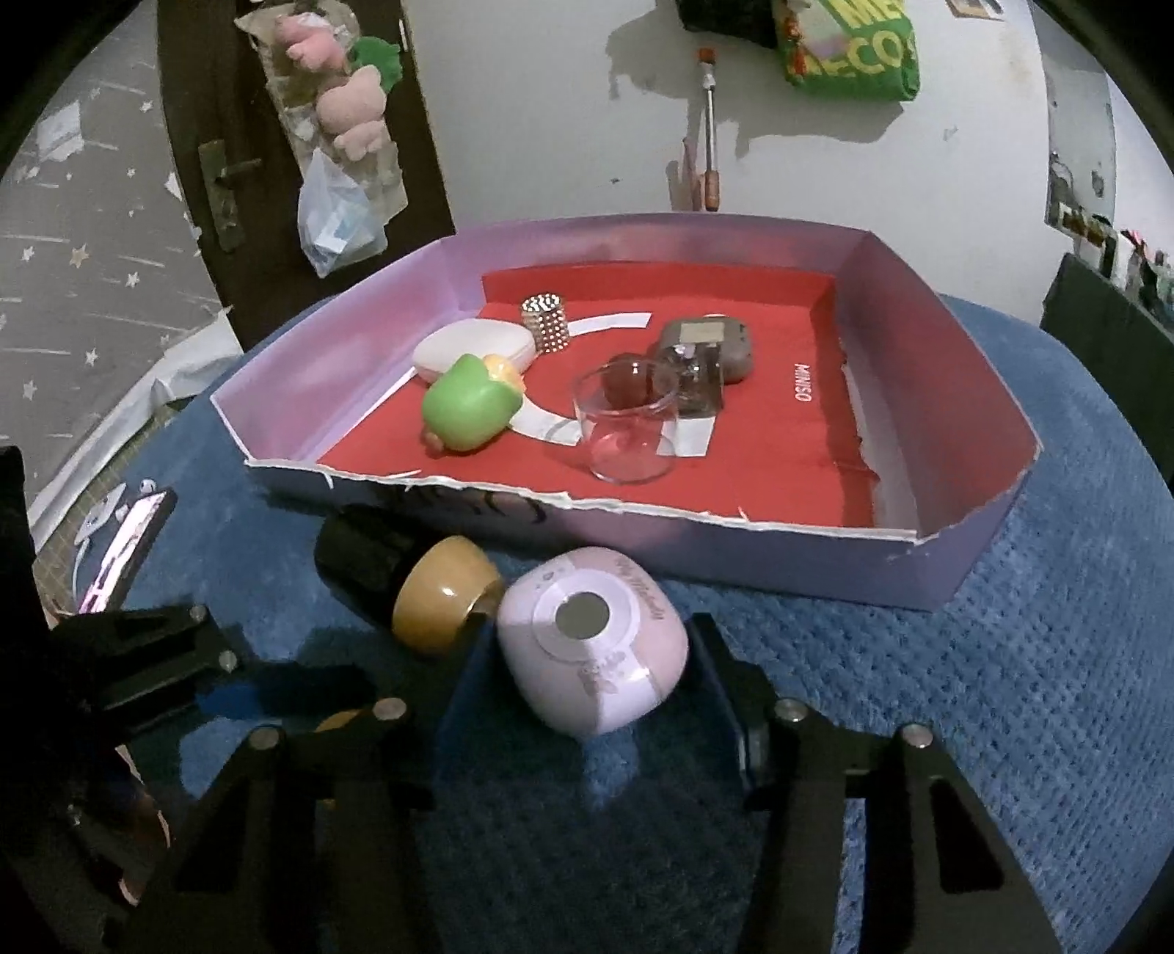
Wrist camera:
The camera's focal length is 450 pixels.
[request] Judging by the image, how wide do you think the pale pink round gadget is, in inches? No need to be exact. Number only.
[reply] 2
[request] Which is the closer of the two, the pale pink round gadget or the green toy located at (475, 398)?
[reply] pale pink round gadget
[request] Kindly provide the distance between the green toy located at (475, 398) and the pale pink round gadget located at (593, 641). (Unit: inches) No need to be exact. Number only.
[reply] 5
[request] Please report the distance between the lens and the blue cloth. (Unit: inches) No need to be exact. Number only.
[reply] 4
